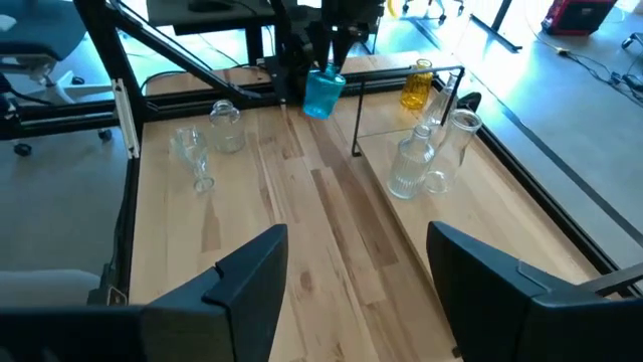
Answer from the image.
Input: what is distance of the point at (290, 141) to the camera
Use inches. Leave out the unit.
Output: 27.4
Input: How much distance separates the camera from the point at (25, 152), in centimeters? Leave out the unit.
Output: 170.8
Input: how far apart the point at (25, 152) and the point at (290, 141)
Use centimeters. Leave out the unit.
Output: 183.1
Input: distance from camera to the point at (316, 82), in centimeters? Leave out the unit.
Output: 58.9
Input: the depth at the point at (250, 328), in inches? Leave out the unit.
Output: 2.8
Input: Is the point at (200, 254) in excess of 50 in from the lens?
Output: No.
